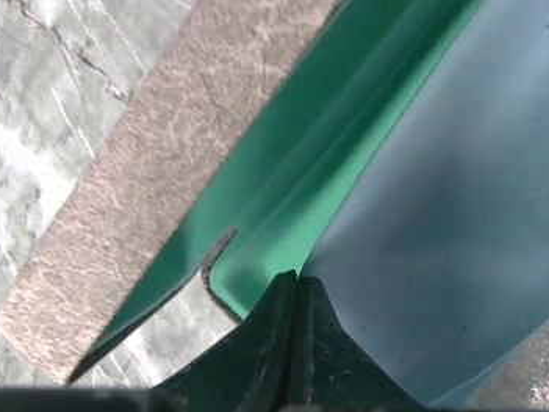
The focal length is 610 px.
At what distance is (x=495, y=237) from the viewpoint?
0.154 meters

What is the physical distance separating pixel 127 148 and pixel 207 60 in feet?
0.061

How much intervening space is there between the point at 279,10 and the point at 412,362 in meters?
0.113

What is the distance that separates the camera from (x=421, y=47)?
0.475ft

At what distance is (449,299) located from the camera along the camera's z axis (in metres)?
0.160

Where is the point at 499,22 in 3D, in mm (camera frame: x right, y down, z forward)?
(54, -44, 143)

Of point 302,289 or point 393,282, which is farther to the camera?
point 393,282

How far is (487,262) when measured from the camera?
15.6 cm

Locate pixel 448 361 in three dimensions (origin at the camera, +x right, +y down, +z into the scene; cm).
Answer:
(4.7, 4.2, 16.3)

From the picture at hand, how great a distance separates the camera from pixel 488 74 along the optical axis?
14.7cm

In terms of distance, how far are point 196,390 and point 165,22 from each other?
12.5 centimetres

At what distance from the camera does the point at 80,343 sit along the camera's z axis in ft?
0.336

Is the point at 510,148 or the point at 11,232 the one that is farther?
the point at 11,232

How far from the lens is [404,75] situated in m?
0.148

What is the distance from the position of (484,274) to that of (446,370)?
2.9 centimetres

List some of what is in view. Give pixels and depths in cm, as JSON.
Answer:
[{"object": "light blue cloth", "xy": [548, 151], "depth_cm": 14.7}, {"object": "grey-brown case", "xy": [221, 86], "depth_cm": 8.8}]

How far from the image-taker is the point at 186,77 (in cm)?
8.9

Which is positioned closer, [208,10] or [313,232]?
[208,10]
